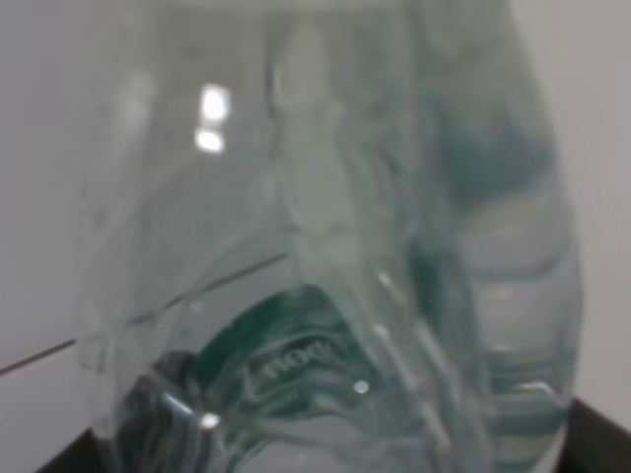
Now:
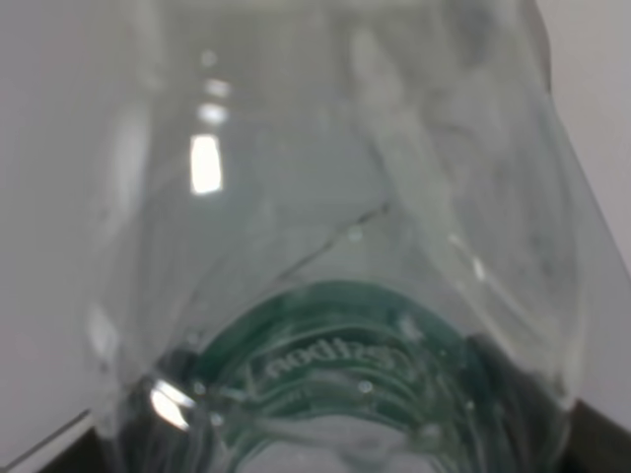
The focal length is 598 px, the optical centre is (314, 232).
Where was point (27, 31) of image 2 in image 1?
out of view
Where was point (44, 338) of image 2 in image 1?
out of view
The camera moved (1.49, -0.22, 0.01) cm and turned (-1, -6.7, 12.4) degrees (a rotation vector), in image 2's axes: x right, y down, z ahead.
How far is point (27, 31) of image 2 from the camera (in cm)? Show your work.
Same point in image 1: out of view, so can't triangulate
Depth ≈ 22.6 cm
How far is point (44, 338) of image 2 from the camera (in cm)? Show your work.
Same point in image 1: out of view, so can't triangulate
Depth ≈ 23.0 cm
